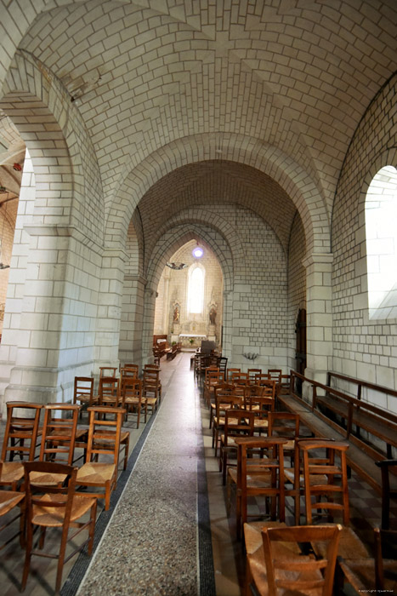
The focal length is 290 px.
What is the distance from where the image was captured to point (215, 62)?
17.1 ft

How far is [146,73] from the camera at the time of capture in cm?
509

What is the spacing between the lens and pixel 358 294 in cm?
514

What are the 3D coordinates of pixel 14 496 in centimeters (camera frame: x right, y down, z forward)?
(-123, 133, 193)

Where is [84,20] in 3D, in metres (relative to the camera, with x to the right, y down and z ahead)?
(-1.60, -3.89, 4.04)

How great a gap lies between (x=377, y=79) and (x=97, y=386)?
24.3 ft

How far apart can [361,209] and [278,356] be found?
6.58 meters

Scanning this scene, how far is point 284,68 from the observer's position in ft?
16.7

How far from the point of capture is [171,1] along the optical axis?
4.18 meters

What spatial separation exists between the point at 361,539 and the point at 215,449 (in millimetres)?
1908

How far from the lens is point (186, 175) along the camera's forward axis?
930cm

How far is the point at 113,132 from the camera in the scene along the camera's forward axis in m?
5.76

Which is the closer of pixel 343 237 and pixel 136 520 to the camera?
pixel 136 520

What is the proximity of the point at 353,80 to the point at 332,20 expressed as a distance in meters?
0.91

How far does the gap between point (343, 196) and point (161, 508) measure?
6.12m

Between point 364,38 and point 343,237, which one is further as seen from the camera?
point 343,237

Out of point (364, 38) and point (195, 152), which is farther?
point (195, 152)

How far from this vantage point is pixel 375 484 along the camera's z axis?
8.55 feet

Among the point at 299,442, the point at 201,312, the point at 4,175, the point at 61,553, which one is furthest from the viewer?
the point at 201,312

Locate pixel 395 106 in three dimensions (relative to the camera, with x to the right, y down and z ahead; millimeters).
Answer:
(2906, -2825, 4246)

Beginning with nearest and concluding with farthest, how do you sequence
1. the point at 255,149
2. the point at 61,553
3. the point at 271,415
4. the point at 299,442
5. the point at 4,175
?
the point at 61,553, the point at 299,442, the point at 271,415, the point at 255,149, the point at 4,175

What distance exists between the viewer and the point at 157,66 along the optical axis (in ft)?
16.6

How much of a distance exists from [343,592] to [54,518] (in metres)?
1.88
